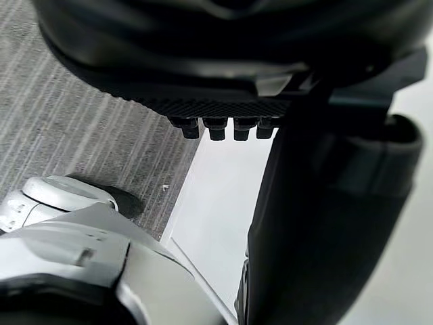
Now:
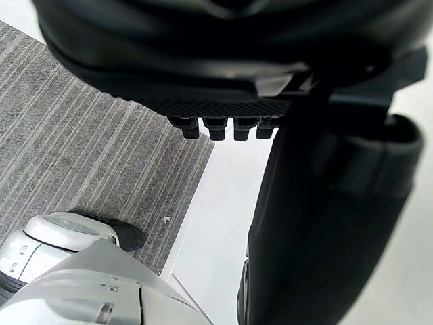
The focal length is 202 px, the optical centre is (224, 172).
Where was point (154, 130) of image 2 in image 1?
hidden
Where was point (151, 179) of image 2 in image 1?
[147, 146]
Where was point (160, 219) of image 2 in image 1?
[159, 187]
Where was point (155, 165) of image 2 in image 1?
[151, 131]
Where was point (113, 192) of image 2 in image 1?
[109, 159]
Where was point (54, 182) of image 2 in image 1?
[48, 147]
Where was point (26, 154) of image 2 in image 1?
[15, 118]
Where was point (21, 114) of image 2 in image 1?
[6, 75]
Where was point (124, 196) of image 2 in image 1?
[120, 163]
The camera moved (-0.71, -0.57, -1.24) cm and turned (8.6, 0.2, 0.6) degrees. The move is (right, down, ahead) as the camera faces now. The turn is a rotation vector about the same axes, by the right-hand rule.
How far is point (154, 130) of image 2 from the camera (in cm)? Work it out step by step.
Same point in image 1: hidden, so can't triangulate
Depth ≈ 64.4 cm
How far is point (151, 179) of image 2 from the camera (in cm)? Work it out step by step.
Same point in image 1: (147, 146)
Lens distortion: small
Without the rotation = (147, 146) rotated by (-8.6, -0.2, -0.6) degrees = (147, 177)
Parallax in x = 147 − 151 = -4 px, too small to triangulate
Depth ≈ 61.4 cm
